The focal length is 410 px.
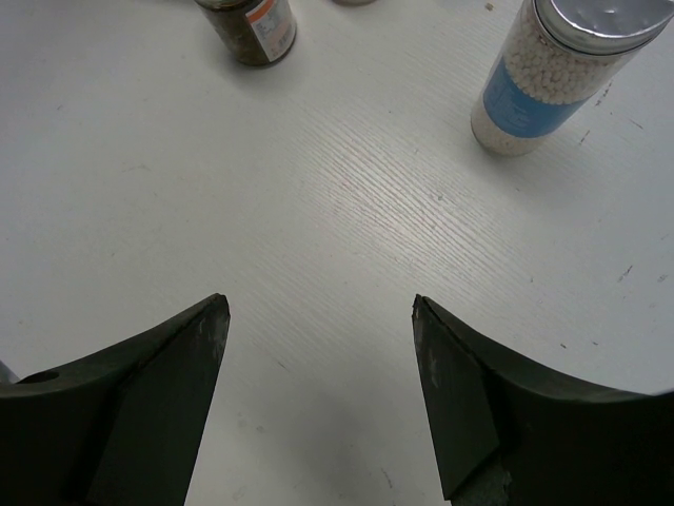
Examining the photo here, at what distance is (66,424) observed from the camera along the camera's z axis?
0.201 ft

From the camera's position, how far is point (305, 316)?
32.4 centimetres

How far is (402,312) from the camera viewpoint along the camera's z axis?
0.315 meters

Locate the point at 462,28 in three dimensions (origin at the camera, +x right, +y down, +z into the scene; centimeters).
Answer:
(10.0, -18.3, 32.6)

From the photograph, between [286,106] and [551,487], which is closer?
[551,487]

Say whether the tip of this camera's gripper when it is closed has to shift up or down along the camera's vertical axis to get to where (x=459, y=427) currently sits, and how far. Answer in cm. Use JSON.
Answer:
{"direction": "down", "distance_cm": 2.2}

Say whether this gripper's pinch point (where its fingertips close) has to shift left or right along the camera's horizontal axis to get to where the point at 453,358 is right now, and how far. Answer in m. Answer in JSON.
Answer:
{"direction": "right", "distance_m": 0.035}

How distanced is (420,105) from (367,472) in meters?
0.286

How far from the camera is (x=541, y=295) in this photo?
0.994 feet

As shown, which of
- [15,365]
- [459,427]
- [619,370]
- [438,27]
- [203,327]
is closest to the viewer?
[459,427]

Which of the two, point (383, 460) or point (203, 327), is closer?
point (203, 327)

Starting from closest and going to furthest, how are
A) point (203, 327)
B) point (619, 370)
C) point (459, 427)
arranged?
point (459, 427)
point (203, 327)
point (619, 370)

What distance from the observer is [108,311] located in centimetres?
34.5

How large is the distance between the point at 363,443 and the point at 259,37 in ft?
1.029

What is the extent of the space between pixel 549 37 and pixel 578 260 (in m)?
0.177

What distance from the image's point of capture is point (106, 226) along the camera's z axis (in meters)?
0.351

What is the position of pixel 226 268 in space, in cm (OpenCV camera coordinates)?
(-9.0, 0.7, 33.5)

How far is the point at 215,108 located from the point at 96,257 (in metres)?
0.163

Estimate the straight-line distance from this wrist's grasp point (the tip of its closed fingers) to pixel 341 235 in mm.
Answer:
180

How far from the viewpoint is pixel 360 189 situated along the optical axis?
32.6 centimetres

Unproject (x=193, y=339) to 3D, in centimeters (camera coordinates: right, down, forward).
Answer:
(-4.0, 2.2, 11.4)

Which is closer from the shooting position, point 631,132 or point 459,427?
point 459,427

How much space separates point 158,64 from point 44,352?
0.267m

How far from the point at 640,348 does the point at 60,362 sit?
45.7 centimetres

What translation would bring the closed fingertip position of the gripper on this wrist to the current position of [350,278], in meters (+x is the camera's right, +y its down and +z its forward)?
(0.016, -0.001, 0.172)

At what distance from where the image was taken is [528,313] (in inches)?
11.94

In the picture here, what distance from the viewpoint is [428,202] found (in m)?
0.319
